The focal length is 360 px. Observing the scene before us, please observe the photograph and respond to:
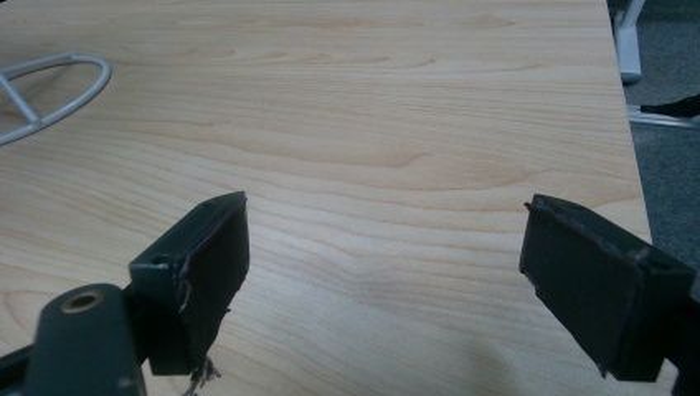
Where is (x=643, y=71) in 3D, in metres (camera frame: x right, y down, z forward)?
(0.979, -0.420, 1.187)

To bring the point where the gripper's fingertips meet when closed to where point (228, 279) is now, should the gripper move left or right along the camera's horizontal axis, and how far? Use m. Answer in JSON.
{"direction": "left", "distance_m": 0.037}

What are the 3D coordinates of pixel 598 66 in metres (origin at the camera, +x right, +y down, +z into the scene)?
(0.150, -0.079, 0.214)

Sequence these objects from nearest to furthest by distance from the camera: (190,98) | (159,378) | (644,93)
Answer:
(159,378)
(190,98)
(644,93)

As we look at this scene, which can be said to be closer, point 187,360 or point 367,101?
point 187,360

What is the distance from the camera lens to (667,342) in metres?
0.064

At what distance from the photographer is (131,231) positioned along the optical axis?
173mm

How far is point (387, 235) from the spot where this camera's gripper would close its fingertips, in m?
0.041

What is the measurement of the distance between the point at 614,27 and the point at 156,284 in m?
1.814

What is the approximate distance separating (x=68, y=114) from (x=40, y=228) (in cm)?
12.2

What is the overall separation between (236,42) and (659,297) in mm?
335

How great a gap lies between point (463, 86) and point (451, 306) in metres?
0.145

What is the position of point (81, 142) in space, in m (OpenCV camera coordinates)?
(-0.178, -0.037, 0.237)

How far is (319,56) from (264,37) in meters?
0.074

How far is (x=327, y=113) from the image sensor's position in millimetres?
220

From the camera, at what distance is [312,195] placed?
0.173 metres

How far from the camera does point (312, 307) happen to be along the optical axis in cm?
13.3

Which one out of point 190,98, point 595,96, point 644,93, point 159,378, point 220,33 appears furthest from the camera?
point 644,93

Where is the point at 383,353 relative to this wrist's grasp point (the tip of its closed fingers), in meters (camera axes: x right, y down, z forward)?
(0.003, 0.045, 0.006)

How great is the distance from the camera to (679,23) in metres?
1.357

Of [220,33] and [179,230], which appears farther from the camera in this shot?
[220,33]

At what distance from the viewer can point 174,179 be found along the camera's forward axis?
19.6cm

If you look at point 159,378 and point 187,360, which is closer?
point 187,360

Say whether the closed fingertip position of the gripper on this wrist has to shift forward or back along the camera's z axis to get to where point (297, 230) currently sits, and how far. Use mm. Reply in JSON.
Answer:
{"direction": "forward", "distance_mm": 47}

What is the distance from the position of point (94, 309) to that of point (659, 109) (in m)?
1.378

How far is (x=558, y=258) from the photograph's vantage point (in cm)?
8.2

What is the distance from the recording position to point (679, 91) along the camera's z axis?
1090 mm
